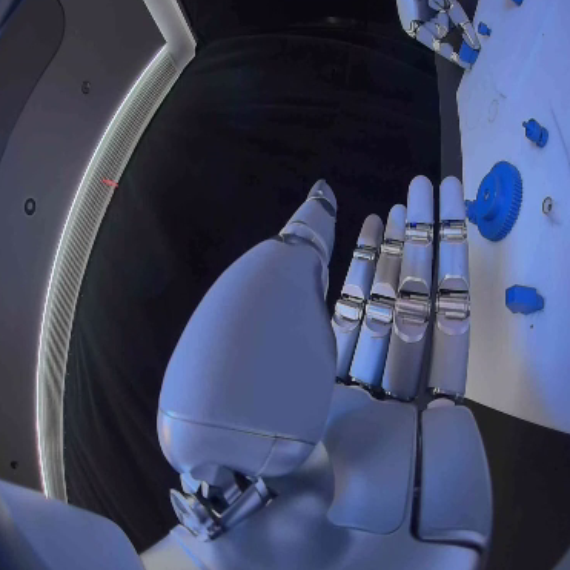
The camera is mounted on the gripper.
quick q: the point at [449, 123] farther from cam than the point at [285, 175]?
no

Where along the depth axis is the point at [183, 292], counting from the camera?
around 67 cm

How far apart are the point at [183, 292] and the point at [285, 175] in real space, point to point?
around 45 cm

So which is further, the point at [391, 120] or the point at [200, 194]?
the point at [200, 194]

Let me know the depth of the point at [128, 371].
around 69 cm

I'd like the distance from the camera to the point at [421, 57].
around 53 cm

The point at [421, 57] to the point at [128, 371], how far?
around 158 cm

